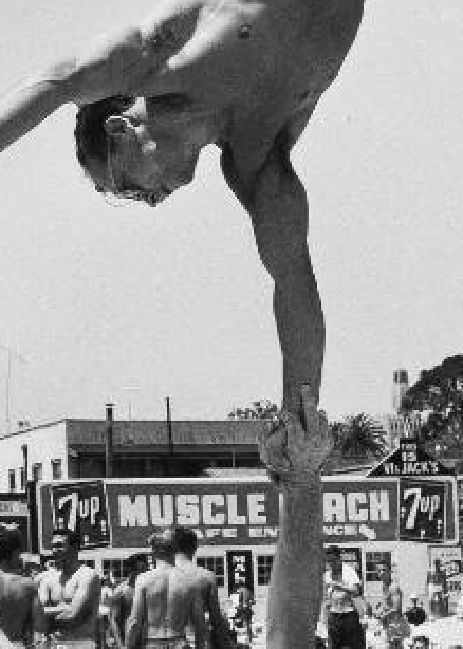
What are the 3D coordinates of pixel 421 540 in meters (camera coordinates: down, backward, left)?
(2.84, -24.14, -2.51)

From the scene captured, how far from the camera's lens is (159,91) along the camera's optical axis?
18.0ft

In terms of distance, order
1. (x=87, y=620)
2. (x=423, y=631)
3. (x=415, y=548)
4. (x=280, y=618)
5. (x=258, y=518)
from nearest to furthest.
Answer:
(x=280, y=618)
(x=87, y=620)
(x=423, y=631)
(x=258, y=518)
(x=415, y=548)

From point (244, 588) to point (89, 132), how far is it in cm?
2653

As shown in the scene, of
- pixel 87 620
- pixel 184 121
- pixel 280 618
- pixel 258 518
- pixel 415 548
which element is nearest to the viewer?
pixel 280 618

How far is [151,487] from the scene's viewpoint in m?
33.7

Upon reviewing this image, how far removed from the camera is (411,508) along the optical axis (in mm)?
24256

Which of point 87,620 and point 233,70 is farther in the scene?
point 87,620

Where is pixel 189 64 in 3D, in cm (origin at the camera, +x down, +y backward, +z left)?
(-78, -541, 13)

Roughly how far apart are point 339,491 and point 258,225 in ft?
96.6

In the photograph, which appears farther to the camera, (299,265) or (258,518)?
(258,518)

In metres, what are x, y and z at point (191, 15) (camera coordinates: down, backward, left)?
(-0.93, -5.43, 0.12)

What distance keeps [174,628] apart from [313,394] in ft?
19.9

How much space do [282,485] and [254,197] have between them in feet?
5.46

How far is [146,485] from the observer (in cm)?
3358

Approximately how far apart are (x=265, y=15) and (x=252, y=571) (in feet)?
96.2

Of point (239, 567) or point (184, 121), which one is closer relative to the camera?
point (184, 121)

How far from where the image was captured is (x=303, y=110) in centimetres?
606

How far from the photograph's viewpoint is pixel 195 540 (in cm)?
1149

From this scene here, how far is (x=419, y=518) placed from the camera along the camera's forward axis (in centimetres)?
2420

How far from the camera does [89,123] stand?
568cm

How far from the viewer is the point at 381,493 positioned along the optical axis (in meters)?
35.9

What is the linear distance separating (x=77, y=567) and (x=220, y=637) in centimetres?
220
